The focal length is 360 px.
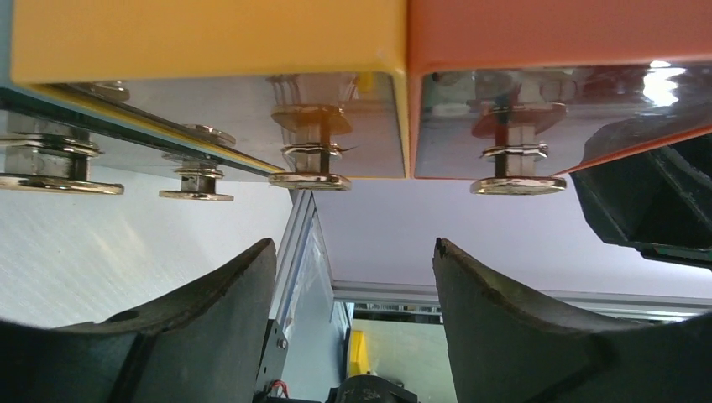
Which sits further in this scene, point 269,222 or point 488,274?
point 269,222

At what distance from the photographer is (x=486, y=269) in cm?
10.6

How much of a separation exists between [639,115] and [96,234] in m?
0.211

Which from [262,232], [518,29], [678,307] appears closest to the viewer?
[518,29]

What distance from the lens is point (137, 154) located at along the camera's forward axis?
135 mm

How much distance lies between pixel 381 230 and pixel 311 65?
541 millimetres

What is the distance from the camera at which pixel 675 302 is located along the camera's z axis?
25.36 inches

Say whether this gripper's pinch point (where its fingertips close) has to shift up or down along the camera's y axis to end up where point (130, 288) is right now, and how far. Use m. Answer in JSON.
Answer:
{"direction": "down", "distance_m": 0.028}

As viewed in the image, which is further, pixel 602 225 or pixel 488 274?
pixel 602 225

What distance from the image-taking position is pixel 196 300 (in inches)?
3.31

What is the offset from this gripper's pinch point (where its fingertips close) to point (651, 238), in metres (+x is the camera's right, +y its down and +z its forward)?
(0.162, 0.002, 0.045)

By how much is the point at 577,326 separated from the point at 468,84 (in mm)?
47

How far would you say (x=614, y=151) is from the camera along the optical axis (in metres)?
0.119

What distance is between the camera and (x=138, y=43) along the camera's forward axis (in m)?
0.064

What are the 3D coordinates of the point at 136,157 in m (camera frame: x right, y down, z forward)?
(-0.089, -0.018, 0.144)

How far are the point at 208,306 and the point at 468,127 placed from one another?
0.079m

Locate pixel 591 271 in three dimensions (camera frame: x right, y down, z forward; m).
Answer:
(0.403, 0.119, 0.617)

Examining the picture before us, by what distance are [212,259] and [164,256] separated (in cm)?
5.6

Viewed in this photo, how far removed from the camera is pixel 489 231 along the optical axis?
570mm

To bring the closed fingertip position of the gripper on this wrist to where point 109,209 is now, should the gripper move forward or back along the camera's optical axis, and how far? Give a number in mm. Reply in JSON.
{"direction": "forward", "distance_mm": 27}

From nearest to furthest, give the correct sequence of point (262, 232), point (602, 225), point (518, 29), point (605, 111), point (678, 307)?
point (518, 29) < point (605, 111) < point (602, 225) < point (262, 232) < point (678, 307)

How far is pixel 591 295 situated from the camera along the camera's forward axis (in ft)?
2.166

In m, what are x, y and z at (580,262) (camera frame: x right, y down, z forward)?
(0.375, 0.100, 0.603)

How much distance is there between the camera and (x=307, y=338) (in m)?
0.525

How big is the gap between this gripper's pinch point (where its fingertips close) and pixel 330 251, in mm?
505
